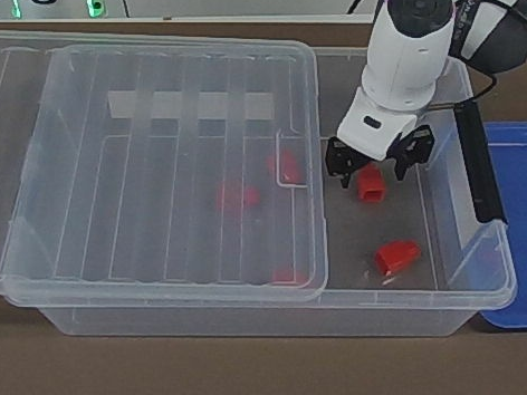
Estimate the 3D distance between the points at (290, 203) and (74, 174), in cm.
26.6
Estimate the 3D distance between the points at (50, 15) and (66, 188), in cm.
61.3
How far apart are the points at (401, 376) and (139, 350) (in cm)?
34.0
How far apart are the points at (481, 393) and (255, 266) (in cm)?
35.4
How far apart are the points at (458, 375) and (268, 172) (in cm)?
35.9
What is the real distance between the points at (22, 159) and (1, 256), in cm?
13.4
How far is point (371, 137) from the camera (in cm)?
80.1
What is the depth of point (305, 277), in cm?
76.5
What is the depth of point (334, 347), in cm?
89.9
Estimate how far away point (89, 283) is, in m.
0.748
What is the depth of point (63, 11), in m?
1.329
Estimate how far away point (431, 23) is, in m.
0.708
